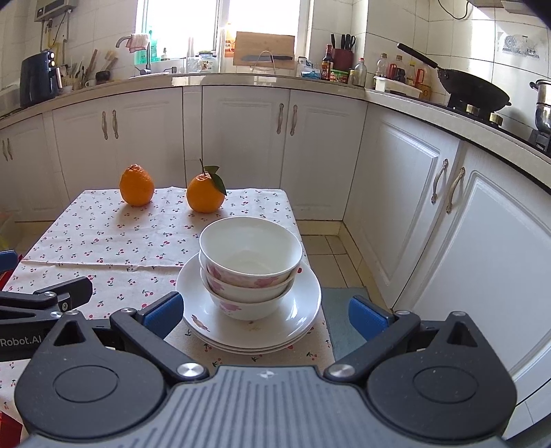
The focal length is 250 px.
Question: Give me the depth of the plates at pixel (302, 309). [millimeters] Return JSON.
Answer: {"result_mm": 303}

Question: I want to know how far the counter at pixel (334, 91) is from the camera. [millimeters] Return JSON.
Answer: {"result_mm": 959}

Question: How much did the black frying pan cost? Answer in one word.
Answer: Unknown

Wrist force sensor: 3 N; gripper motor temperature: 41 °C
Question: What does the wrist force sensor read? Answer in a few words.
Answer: It reads 3 N.

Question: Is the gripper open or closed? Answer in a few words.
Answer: It is open.

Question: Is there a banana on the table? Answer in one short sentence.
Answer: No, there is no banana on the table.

